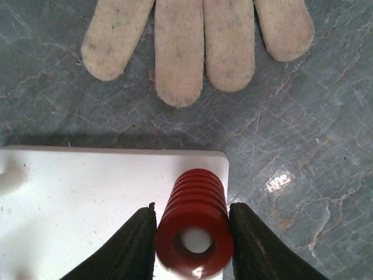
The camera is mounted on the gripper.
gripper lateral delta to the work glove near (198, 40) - Right 6 millimeters
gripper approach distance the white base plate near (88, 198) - 44 millimeters
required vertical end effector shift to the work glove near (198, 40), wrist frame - Up 64 millimeters
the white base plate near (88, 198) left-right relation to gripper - Left
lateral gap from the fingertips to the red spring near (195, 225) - Right 3 millimeters
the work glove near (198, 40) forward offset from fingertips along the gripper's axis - 79 millimeters
